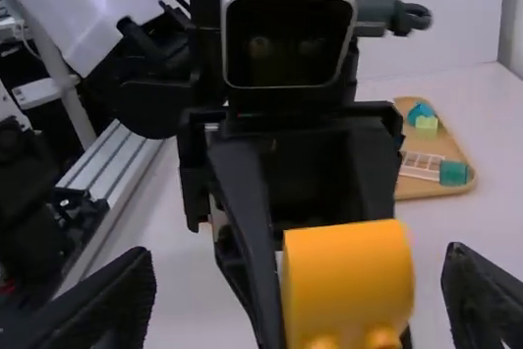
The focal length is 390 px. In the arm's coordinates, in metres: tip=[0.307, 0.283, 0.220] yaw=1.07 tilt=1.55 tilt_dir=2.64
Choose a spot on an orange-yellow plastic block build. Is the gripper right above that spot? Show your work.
Orange-yellow plastic block build: pixel (346, 276)
Going straight down, the gripper lands at: (296, 265)
Gap right in the image ≈ 0.012 m
Gap up in the image ≈ -0.004 m
Image right, in the arm's axes = (cos(yaw), sin(yaw)) = (cos(1.07), sin(1.07)) = (0.480, 0.877)
Image up, in the arm's axes = (-sin(yaw), cos(yaw)) = (-0.877, 0.480)
Move = gap right * image right + gap up * image up = 0.012 * (0.480, 0.877) + (-0.004) * (-0.877, 0.480) = (0.009, 0.009) m
New position = tip + move = (0.307, 0.283) + (0.009, 0.009) = (0.316, 0.292) m
Length of the move = sqrt(0.009^2 + 0.009^2) = 0.013 m
Lined up (within 0.02 m)? 0.013 < 0.02, so yes
